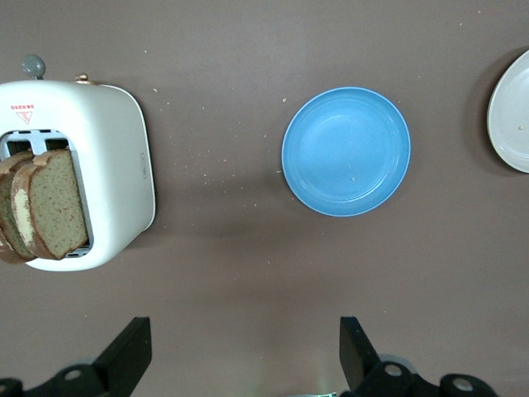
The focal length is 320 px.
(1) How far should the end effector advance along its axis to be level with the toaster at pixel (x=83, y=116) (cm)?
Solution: 19.0 cm
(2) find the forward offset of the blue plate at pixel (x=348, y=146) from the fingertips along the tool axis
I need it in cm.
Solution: 35.3 cm
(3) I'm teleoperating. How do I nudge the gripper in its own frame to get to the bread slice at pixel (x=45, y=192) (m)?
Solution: Left by 0.209 m / up by 0.059 m / forward by 0.154 m
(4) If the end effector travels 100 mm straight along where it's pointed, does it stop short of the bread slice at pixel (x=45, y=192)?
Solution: Yep
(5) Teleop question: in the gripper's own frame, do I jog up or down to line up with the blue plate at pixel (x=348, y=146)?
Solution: Up
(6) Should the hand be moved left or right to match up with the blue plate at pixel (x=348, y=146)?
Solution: Right
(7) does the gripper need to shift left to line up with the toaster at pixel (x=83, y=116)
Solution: Yep
